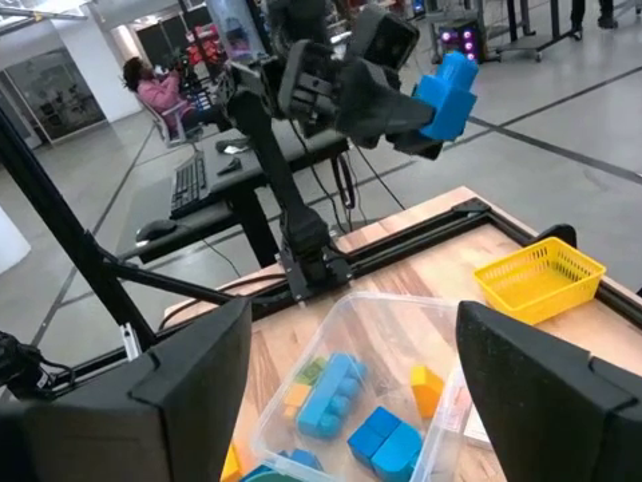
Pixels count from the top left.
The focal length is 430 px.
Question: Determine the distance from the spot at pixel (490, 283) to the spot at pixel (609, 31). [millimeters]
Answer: 5157 millimeters

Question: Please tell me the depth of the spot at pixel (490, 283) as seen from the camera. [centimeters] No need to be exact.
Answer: 71 centimeters

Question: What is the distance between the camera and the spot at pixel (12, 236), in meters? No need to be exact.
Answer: 3.91 meters

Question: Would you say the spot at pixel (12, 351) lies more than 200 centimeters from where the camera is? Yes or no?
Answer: no

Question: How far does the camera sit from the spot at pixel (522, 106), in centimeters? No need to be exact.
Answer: 359 centimeters

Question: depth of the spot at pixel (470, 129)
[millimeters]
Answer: 3555 millimeters

